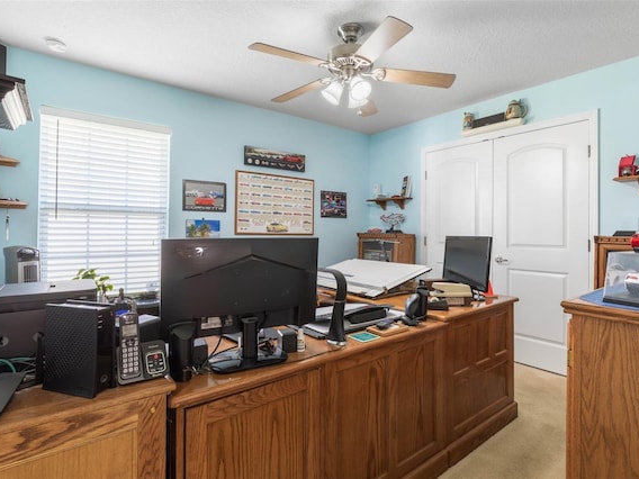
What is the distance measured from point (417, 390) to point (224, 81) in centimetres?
305

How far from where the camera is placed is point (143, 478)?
1.02 m

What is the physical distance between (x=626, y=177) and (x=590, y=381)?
7.56ft

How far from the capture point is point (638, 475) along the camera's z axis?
1.04m

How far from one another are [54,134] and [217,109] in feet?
4.77

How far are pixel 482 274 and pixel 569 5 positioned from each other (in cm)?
173

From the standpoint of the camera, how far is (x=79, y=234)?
3021 mm

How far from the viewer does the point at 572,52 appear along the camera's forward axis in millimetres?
2635

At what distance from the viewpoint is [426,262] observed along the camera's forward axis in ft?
14.0

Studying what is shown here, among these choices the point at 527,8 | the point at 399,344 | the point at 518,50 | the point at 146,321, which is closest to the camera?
the point at 146,321

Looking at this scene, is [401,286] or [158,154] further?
[158,154]

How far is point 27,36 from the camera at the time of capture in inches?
99.0

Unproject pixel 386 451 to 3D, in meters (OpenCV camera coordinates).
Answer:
(0.31, 0.99, 1.61)

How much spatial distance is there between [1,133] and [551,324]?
4.91 metres

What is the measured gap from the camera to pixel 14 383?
97cm

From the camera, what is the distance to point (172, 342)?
115 centimetres

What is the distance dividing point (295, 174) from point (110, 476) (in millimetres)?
3645

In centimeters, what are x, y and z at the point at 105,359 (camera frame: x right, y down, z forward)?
(-62, 35, 101)

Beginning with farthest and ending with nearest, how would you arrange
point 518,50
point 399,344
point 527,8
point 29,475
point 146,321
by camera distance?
point 518,50 > point 527,8 > point 399,344 > point 146,321 > point 29,475

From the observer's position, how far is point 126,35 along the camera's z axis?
2483 millimetres

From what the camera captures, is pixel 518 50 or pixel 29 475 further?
pixel 518 50

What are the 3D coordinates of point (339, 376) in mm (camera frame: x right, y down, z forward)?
(84, 576, 1455)

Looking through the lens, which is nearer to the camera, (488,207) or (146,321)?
(146,321)
